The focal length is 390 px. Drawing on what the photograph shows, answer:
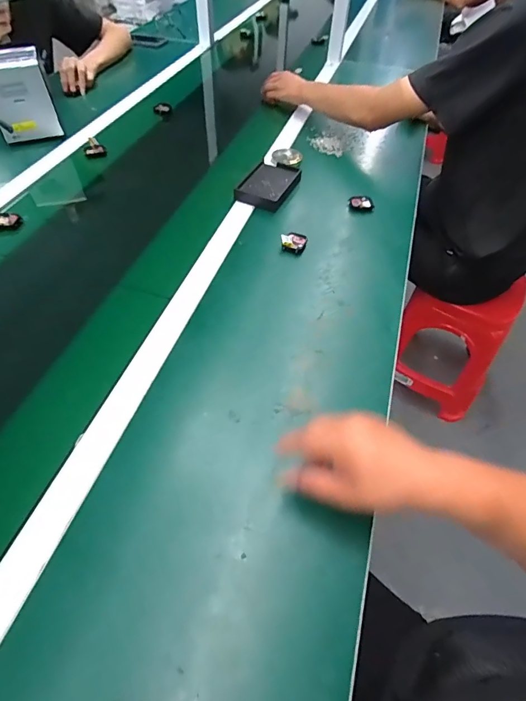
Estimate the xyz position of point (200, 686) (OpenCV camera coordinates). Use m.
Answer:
(-0.053, 0.284, 0.329)

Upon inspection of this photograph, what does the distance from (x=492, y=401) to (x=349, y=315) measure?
0.916 m

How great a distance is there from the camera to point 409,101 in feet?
2.513

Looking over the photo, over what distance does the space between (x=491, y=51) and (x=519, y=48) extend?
0.051 metres

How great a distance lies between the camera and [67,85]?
1039mm

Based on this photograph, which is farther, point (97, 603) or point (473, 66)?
point (473, 66)

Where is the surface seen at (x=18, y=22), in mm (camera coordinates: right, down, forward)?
(-698, -936, 1111)

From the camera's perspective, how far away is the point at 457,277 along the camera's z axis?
972 millimetres

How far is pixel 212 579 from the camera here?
383 mm

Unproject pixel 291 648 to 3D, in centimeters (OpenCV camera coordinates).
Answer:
(2.6, 27.1, 35.5)

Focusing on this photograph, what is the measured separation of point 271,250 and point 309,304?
138 millimetres

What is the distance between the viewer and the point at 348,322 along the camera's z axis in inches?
22.71

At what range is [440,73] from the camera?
2.363 ft

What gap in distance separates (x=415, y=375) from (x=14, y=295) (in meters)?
1.087

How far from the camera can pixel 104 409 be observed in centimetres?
47.1

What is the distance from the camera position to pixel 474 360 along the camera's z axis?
111.5 centimetres

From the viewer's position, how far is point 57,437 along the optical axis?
48.0 cm

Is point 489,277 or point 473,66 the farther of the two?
point 489,277

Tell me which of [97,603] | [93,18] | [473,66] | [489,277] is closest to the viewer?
[97,603]

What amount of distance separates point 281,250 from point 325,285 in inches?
4.28

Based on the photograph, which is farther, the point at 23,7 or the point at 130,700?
the point at 23,7

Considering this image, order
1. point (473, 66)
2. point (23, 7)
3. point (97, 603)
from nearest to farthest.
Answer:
point (97, 603) < point (473, 66) < point (23, 7)

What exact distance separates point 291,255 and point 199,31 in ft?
3.745
